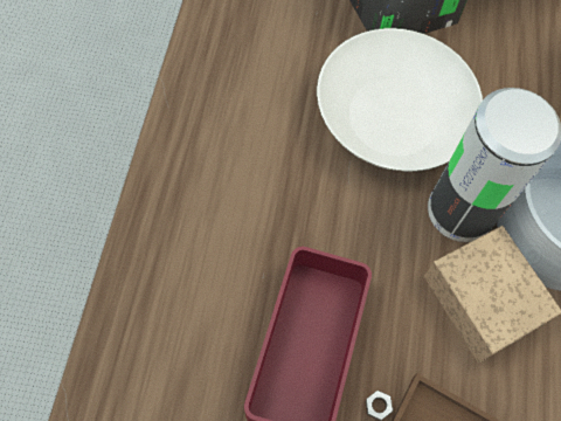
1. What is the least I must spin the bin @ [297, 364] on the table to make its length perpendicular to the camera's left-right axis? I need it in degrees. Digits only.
13
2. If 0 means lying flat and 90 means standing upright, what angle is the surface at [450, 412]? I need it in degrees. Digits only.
0
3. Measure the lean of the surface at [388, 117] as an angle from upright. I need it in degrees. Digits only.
90
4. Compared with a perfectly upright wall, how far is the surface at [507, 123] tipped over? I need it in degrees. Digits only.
90
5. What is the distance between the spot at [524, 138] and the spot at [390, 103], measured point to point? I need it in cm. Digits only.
17.6
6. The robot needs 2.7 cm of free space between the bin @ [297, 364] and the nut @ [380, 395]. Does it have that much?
No
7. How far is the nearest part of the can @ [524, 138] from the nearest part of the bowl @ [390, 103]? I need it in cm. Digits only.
0.4
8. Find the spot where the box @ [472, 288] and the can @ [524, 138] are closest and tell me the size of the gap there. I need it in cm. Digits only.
0.4
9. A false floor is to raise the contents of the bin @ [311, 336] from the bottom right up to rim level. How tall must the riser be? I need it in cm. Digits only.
3.1
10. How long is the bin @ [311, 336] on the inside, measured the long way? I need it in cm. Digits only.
11.3
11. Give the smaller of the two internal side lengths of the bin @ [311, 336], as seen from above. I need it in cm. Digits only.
5.2
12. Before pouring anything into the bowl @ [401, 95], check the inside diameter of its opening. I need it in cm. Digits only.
12.8
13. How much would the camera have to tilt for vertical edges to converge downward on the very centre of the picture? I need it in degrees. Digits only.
24
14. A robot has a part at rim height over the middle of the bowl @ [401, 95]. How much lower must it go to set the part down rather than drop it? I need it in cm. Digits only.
3.0
